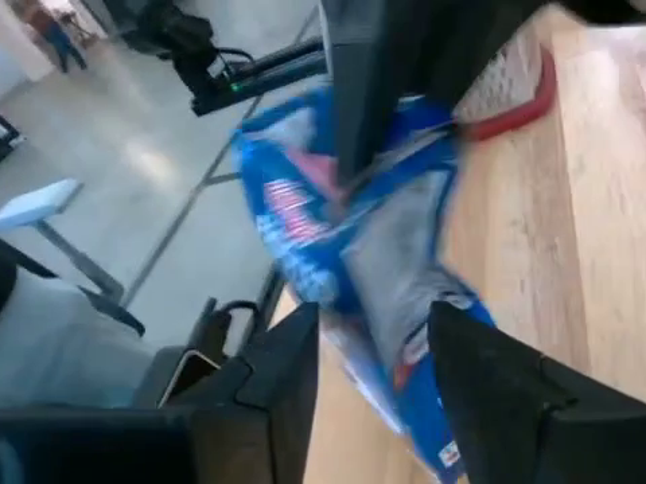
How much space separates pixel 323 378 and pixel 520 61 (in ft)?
0.813

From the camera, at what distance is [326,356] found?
9.89 inches

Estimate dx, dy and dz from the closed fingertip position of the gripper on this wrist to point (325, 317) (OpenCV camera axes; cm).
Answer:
(-1.2, 0.0, 0.1)

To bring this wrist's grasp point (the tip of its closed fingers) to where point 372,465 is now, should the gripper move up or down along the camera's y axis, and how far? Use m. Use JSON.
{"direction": "down", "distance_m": 0.084}

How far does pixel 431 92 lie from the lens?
103 mm

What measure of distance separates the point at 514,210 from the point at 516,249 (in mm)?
31

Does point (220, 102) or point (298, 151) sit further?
point (220, 102)

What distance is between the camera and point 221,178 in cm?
237.7

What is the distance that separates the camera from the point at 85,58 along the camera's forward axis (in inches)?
183.97

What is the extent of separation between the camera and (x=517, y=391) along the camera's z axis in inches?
2.52

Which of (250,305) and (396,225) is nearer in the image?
(396,225)

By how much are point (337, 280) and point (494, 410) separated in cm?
4.4

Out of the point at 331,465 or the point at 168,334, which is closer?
the point at 331,465

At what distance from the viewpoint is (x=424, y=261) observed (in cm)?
11.1

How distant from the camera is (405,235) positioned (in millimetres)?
107

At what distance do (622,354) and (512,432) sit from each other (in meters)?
0.151

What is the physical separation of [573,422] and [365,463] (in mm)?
170

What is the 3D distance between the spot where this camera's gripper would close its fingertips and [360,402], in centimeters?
13.0

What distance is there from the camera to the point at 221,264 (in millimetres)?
1810

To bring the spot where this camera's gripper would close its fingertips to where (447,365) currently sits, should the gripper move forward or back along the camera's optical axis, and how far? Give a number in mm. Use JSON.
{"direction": "back", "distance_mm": 17}

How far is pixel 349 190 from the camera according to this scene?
107 mm

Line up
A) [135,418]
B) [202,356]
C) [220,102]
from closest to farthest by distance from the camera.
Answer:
[135,418] < [202,356] < [220,102]

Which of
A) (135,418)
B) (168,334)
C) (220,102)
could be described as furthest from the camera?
(168,334)

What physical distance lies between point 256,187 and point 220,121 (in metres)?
3.034

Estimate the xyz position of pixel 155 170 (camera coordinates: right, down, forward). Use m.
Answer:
(-1.120, -0.480, 2.919)

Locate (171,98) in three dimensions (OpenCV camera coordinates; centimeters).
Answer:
(-131.8, -124.7, 379.7)

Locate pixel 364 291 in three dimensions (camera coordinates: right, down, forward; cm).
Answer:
(1.0, 1.2, 10.4)
